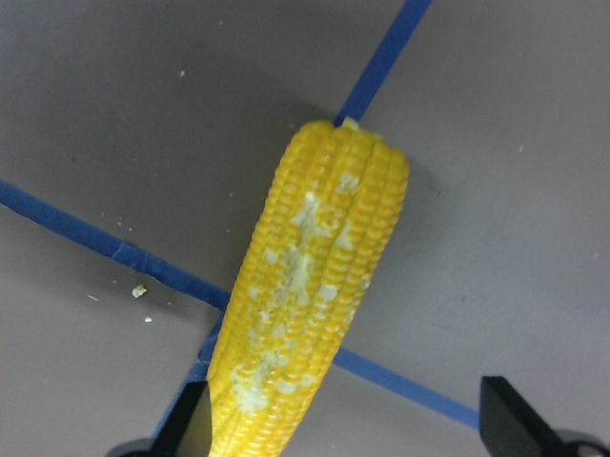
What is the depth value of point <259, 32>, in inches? Estimated at 7 in.
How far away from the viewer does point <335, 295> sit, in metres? Point <335, 295> sits about 0.16 m away.
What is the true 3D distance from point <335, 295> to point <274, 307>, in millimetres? I'd say 23 mm.
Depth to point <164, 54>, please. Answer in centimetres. Estimated at 18 cm.
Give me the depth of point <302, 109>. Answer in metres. Maybe 0.19 m.
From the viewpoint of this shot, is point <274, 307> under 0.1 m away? nope
